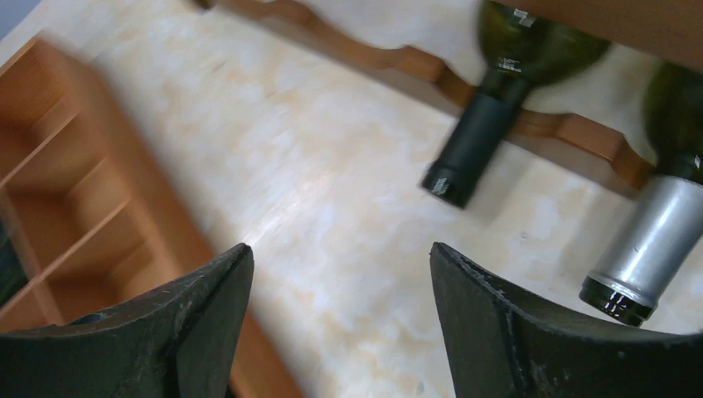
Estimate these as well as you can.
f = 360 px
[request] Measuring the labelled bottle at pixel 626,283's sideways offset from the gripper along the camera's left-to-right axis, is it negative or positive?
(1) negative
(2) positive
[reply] (2) positive
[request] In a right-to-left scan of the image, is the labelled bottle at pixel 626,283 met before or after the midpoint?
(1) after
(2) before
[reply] (2) before
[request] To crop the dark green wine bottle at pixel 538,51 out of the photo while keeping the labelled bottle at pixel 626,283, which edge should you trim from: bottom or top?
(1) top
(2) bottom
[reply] (1) top
